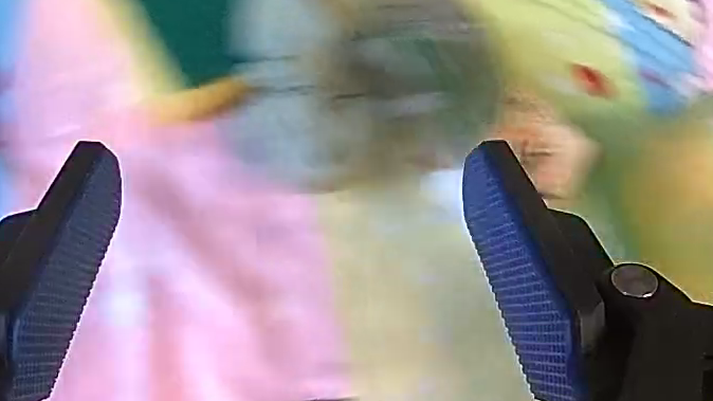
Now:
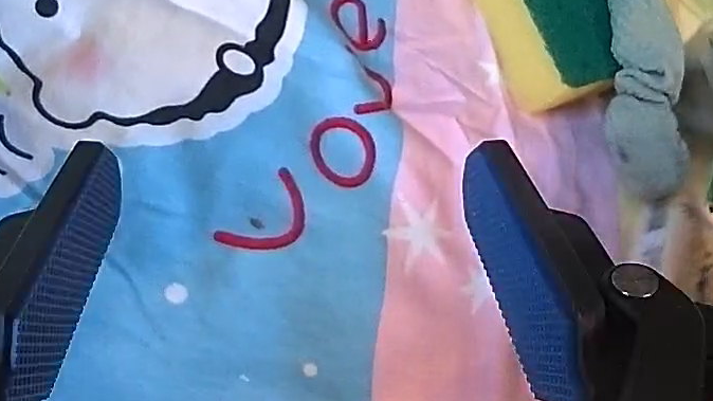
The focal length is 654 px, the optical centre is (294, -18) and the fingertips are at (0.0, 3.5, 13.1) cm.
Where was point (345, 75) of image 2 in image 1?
out of view
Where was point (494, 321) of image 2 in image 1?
[136, 338]
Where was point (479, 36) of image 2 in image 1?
[114, 61]
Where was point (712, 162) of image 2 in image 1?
[421, 131]
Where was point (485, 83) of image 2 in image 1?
[115, 106]
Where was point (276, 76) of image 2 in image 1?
out of view
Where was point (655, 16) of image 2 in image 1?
out of view
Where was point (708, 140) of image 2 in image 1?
[399, 111]
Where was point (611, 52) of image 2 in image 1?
[228, 48]
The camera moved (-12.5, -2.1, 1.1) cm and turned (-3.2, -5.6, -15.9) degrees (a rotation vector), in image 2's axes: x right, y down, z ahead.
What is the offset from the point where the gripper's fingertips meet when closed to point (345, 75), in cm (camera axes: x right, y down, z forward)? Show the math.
In image 1: out of view, so can't triangulate
Depth by eye ≈ 20.7 cm
Right of the camera = (x - centre x) · depth / focal length = (345 - 294) · 20.7 / 654 = 1.6 cm
Down from the camera = (y - centre y) · depth / focal length = (75 - (-18)) · 20.7 / 654 = 2.9 cm
From the fingertips = (right, down, depth) - fingertips = (1.6, 2.9, 20.7) - (0.0, 3.5, 13.1) = (1.6, -0.6, 7.6) cm
Would the fingertips close on that exact spot? no
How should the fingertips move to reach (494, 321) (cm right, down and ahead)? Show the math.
In image 1: (136, 338)
Lens distortion: too large to triangulate
Depth by eye ≈ 18.6 cm
Right of the camera ≈ 6.5 cm
Down from the camera ≈ 11.1 cm
From the fingertips = (right, down, depth) - fingertips = (6.5, 11.1, 18.6) - (0.0, 3.5, 13.1) = (6.5, 7.6, 5.5) cm
Would the fingertips close on that exact spot? no
